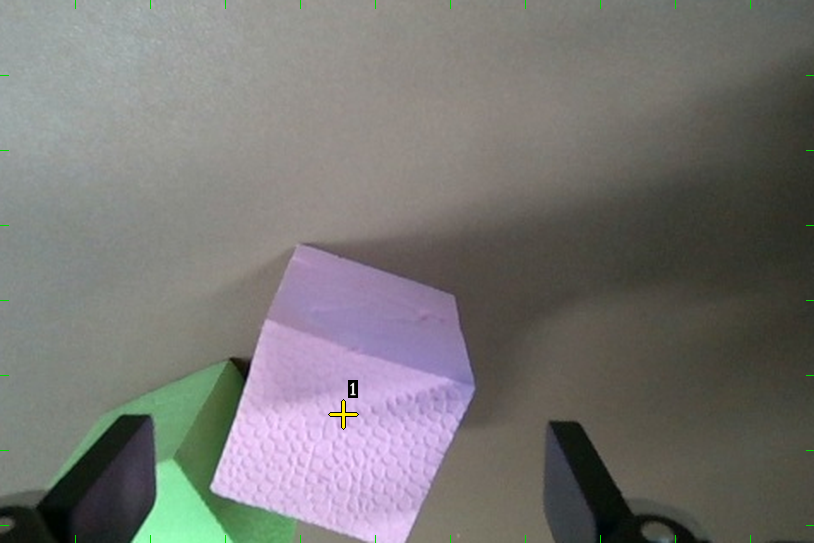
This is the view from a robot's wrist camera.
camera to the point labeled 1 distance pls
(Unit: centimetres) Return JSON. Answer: {"answer_cm": 18.1}
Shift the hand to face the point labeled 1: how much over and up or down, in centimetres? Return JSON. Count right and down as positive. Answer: {"right_cm": -0.3, "down_cm": -0.3}
